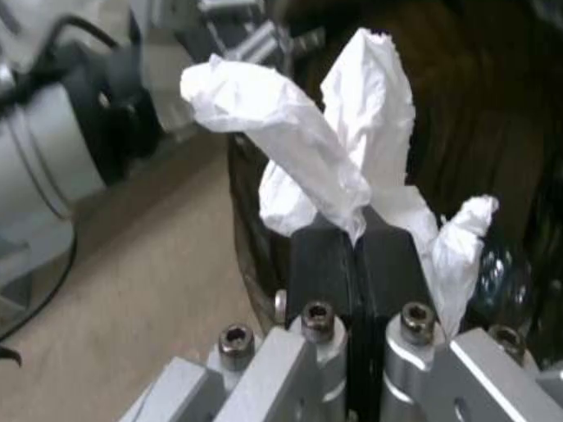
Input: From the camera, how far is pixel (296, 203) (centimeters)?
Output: 15.1
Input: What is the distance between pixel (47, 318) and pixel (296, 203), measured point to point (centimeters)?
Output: 93.4
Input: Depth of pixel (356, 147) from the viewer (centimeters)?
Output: 14.8
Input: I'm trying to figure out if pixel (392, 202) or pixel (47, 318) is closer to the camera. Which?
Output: pixel (392, 202)
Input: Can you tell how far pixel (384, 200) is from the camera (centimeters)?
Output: 15.1
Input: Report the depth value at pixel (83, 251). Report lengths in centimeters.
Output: 94.3
